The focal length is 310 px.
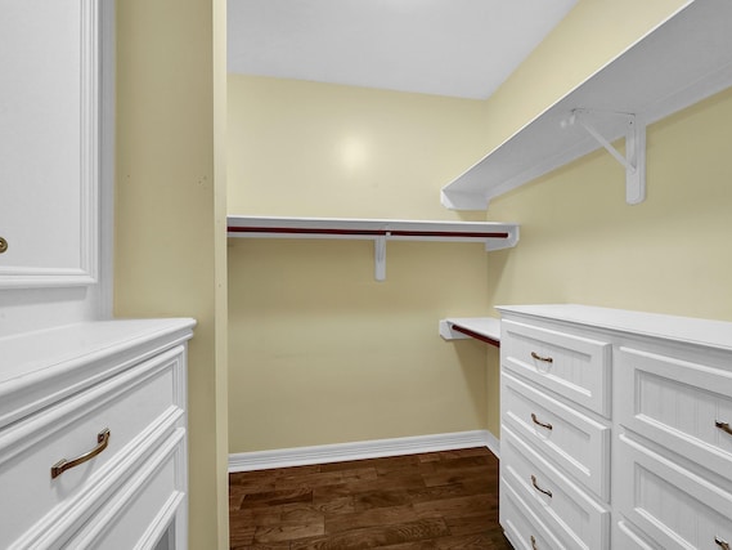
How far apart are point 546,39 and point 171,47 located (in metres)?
1.66

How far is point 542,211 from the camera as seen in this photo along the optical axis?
155cm

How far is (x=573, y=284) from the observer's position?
1.35m

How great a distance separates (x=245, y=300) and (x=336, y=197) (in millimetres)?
830

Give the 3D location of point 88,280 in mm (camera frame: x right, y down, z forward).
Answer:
(-651, 12, 765)

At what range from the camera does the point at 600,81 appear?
0.86 m

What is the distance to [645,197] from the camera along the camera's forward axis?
1038mm

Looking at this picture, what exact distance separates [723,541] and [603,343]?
0.40 meters

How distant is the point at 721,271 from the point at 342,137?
180 cm

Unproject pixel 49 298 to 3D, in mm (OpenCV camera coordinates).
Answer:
(-656, 48, 680)

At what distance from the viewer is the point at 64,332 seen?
2.16 feet

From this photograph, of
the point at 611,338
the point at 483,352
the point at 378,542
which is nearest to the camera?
the point at 611,338

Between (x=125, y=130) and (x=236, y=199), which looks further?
(x=236, y=199)

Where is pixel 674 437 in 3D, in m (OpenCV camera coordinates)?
(0.65, 0.34, 0.63)

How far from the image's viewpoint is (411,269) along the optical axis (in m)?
2.01

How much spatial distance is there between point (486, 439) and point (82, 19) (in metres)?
2.56

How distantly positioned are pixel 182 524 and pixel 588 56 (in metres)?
2.18

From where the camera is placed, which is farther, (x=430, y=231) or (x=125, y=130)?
(x=430, y=231)

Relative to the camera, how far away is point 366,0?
1.36 metres

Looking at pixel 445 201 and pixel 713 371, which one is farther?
pixel 445 201

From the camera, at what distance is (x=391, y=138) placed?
1996 mm

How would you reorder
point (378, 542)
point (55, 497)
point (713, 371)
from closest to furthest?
point (55, 497)
point (713, 371)
point (378, 542)

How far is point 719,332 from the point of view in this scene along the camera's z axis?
2.23ft
